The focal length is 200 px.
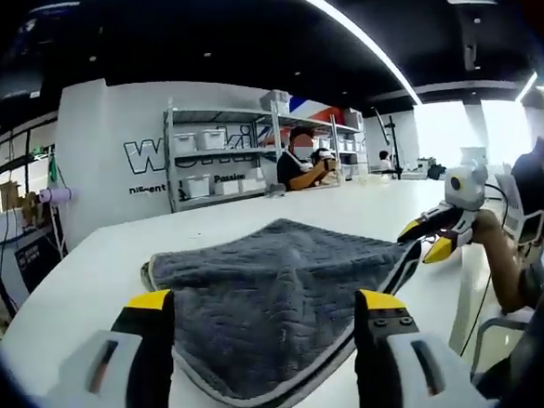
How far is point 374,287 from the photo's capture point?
0.190 meters

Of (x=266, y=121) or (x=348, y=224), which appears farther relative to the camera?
(x=266, y=121)

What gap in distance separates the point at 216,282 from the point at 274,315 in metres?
0.107

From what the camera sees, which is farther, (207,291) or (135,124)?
(135,124)

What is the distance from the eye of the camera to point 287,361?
111 millimetres

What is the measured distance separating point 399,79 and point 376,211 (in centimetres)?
428.3

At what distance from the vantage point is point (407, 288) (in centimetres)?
18.9

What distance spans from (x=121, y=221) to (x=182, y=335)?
293.0cm

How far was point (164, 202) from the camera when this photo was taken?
8.774 ft

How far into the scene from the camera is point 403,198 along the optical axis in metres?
0.771

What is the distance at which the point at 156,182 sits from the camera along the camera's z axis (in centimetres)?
258.2

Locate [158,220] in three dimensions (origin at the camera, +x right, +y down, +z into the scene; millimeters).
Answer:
(-573, 84, 873)

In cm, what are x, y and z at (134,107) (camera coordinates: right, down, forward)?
(-211.3, -148.6, 219.4)

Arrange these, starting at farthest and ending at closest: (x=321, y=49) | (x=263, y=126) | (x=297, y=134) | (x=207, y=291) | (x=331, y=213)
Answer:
(x=263, y=126) → (x=321, y=49) → (x=297, y=134) → (x=331, y=213) → (x=207, y=291)

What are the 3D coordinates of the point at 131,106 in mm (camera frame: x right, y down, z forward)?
(-2148, -1495, 2156)

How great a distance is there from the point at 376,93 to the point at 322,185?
4982mm

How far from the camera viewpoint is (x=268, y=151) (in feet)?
9.927

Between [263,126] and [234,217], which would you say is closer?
[234,217]

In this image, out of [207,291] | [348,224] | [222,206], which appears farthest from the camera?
[222,206]

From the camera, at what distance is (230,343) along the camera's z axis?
0.134m

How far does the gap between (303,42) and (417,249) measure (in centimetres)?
358.6

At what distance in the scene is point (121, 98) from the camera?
1992 millimetres

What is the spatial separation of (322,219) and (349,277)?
38.3 cm
